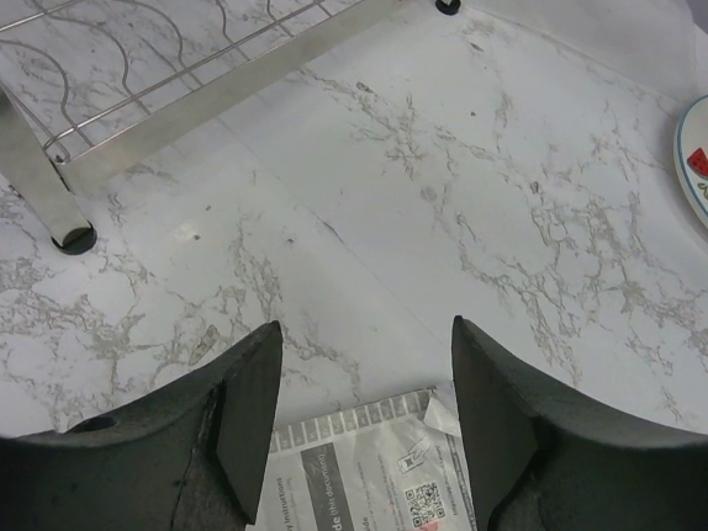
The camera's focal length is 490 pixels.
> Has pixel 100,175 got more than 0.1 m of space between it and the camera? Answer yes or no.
Yes.
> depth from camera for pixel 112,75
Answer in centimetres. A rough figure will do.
35
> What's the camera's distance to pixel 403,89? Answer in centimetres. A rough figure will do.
40
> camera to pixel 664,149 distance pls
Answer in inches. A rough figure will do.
18
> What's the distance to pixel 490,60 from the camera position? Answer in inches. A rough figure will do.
17
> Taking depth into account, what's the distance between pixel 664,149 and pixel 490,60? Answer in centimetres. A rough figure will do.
19
